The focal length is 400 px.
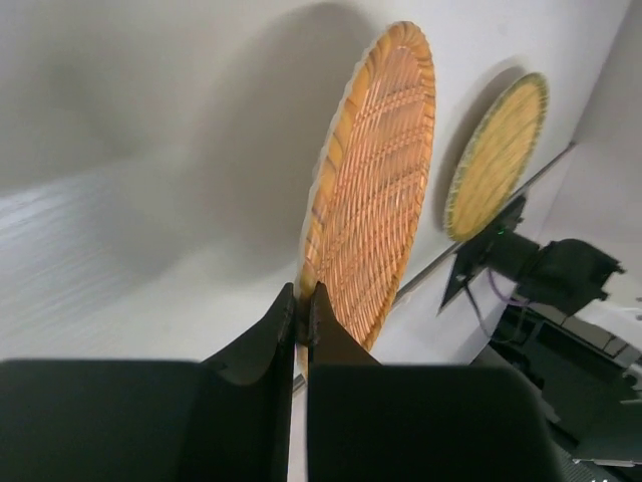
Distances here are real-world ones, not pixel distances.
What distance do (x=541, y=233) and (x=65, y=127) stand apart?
88.2cm

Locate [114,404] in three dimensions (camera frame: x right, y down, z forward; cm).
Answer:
(-1.7, 1.3, 3.2)

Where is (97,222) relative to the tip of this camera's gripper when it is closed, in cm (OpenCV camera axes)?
(-8.5, -2.6, 0.9)

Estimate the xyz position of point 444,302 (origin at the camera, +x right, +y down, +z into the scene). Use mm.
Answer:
(179, 84, 568)

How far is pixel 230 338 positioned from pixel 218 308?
33 millimetres

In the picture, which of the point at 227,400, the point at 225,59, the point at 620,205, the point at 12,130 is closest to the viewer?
the point at 227,400

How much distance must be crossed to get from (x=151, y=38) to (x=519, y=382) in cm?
15.7

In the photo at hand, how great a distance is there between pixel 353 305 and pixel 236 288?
7.2 cm

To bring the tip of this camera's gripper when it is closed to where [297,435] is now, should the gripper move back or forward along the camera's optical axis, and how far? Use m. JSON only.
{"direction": "back", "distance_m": 0.092}

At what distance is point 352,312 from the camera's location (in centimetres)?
22.0

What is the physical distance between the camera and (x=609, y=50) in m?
0.56

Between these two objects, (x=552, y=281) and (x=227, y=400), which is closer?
(x=227, y=400)

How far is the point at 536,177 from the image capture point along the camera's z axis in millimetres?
612

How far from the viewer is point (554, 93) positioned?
0.48 metres

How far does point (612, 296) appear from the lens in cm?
45.2

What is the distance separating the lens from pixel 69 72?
12.8cm

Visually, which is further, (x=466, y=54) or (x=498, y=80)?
(x=498, y=80)

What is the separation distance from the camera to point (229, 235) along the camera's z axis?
0.21m

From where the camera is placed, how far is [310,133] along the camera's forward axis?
0.22m

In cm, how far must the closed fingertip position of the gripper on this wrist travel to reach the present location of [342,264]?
4.9

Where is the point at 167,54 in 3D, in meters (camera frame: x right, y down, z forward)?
(-0.058, -0.071, 0.146)

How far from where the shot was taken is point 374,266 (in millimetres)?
237

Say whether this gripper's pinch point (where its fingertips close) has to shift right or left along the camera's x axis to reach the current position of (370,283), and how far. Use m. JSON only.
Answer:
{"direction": "right", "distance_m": 0.036}

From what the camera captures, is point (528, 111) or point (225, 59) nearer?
point (225, 59)

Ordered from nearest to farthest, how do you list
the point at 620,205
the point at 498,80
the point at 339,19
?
the point at 339,19, the point at 498,80, the point at 620,205

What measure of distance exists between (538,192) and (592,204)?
0.16 m

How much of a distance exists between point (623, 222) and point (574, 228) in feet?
0.27
